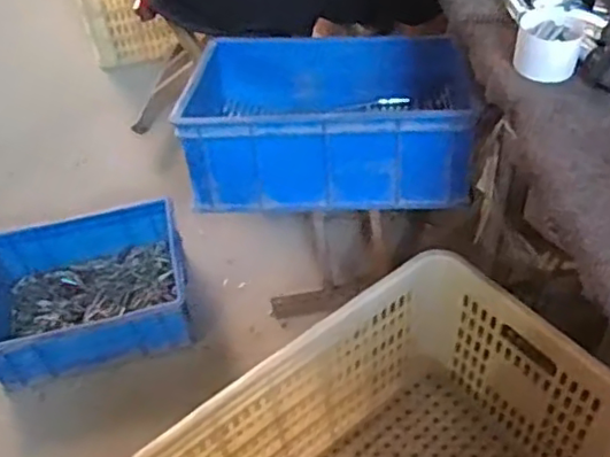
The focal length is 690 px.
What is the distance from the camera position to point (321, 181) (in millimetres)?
926

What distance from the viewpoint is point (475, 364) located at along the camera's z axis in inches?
39.92

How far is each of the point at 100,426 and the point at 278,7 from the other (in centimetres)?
86.9

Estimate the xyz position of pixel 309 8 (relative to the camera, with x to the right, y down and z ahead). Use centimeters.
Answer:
(1.0, -45.8, 143.0)

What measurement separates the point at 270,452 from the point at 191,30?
2.870 feet

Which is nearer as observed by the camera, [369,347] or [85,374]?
[369,347]

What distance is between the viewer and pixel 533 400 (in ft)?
3.086

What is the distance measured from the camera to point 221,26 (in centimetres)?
141.6

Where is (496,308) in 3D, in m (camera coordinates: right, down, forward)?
(0.258, 0.107, 0.910)

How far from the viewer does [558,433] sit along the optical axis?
92.2 cm

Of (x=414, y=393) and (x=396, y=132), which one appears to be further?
(x=414, y=393)

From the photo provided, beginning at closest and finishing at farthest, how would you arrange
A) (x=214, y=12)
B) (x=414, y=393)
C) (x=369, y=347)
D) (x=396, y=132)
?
(x=396, y=132) < (x=369, y=347) < (x=414, y=393) < (x=214, y=12)

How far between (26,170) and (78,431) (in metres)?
0.906

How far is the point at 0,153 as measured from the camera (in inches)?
71.68

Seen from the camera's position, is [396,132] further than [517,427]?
No

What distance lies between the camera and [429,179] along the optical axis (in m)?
0.913

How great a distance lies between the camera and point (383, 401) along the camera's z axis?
1.095 m

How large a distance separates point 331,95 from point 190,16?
1.401ft

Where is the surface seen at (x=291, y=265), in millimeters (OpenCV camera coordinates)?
(-27, 73, 1340)

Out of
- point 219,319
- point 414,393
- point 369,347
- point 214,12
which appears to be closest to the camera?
point 369,347

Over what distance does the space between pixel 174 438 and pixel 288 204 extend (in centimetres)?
34.1

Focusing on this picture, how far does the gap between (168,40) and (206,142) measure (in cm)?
100.0

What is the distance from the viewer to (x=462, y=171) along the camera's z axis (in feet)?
2.957
